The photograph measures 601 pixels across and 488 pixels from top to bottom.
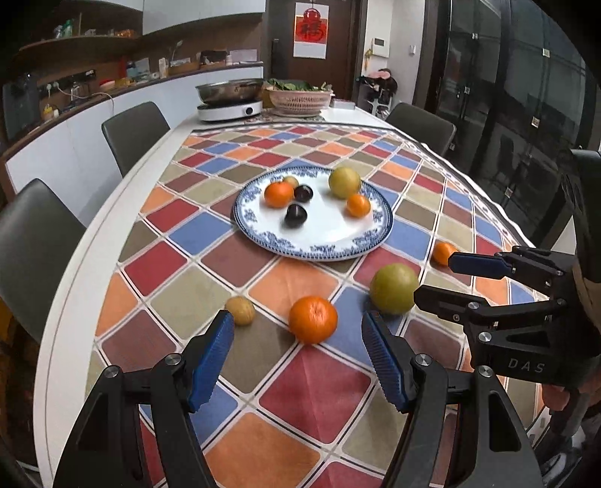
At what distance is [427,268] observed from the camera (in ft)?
0.822

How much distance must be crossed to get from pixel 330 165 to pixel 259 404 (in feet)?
1.368

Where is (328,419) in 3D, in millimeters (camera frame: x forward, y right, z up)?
(142, 23, -124)

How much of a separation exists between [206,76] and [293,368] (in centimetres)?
202.4

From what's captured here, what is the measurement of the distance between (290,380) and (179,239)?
0.708 ft

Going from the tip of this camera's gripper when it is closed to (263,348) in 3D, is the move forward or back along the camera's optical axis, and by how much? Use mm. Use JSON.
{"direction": "forward", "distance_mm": 51}

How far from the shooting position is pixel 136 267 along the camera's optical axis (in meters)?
0.233

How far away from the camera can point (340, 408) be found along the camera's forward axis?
0.148m

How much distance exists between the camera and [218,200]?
1.088 ft

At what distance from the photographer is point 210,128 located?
0.638 m

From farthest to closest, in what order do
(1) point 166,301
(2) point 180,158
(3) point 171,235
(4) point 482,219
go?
(2) point 180,158 > (4) point 482,219 > (3) point 171,235 > (1) point 166,301

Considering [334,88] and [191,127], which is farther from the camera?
[334,88]

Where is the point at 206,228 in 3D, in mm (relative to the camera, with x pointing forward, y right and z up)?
(285, -121, 36)

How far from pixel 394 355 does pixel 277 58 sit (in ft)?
8.190

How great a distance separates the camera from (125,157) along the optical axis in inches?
22.79

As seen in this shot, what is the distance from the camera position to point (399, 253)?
0.874 feet

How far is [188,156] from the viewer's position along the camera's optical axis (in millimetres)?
462

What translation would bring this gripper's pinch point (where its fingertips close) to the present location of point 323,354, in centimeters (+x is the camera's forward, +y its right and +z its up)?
(5.0, 2.2, -4.8)

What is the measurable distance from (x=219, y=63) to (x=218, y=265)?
2.029 metres

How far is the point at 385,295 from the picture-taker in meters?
0.190

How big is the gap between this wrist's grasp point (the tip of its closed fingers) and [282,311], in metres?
0.081

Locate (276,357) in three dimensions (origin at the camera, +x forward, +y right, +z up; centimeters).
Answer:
(17.7, -1.8, -8.4)

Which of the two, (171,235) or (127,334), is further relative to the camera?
(171,235)

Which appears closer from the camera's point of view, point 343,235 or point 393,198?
point 343,235

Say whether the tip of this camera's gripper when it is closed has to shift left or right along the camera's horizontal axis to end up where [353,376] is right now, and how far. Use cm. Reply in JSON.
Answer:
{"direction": "right", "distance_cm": 4.6}

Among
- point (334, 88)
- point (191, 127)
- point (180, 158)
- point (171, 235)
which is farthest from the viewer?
point (334, 88)

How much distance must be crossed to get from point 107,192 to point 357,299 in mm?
1257
